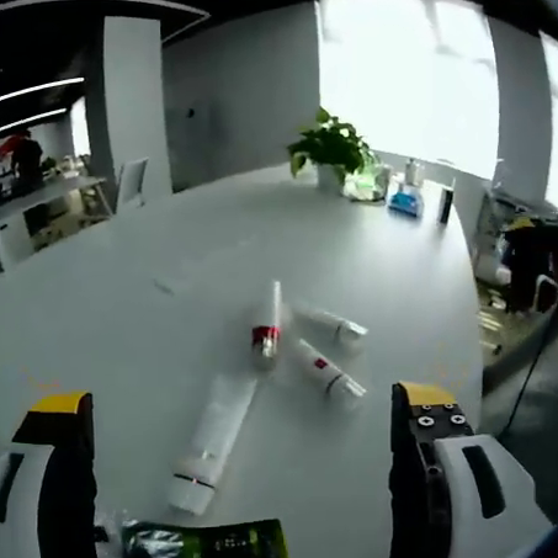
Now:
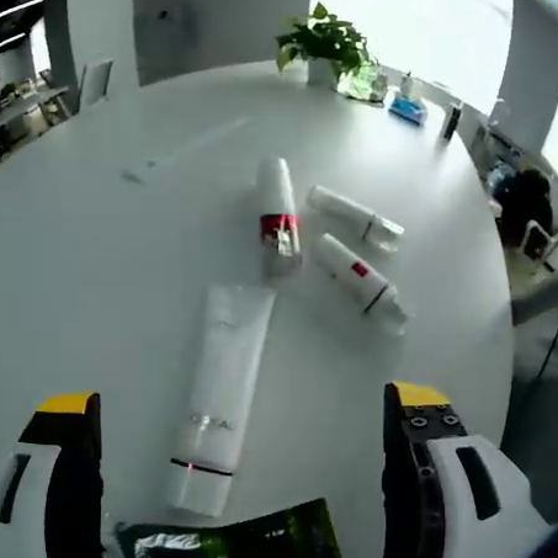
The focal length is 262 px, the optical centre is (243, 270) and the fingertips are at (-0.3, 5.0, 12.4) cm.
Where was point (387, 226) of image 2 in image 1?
[353, 328]
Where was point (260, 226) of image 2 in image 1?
[252, 334]
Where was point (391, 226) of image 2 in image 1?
[356, 328]
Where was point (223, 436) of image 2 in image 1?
[210, 462]
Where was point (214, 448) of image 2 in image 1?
[204, 469]
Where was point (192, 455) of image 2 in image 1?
[189, 471]
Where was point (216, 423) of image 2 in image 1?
[207, 455]
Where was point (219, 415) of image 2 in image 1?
[210, 451]
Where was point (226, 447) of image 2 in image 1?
[210, 469]
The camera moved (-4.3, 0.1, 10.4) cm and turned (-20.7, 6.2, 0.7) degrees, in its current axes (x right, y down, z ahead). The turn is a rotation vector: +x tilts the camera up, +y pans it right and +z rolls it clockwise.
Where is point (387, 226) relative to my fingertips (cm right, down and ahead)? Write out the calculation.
Match in image 1: (353, 328)
Lens distortion: too large to triangulate
Depth by eye: about 25.2 cm
Right of the camera: about 15.6 cm
Down from the camera: about -4.9 cm
From the fingertips = (right, down, depth) - fingertips = (15.6, -4.9, 25.2) - (-0.3, 5.0, 12.4) = (15.9, -9.9, 12.8) cm
Between the fingers? no
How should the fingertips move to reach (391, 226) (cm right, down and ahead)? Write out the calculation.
Match in image 1: (356, 328)
Lens distortion: too large to triangulate
Depth by eye: about 25.3 cm
Right of the camera: about 16.2 cm
Down from the camera: about -4.9 cm
From the fingertips = (right, down, depth) - fingertips = (16.2, -4.9, 25.3) - (-0.3, 5.0, 12.4) = (16.5, -9.9, 12.9) cm
Between the fingers? no
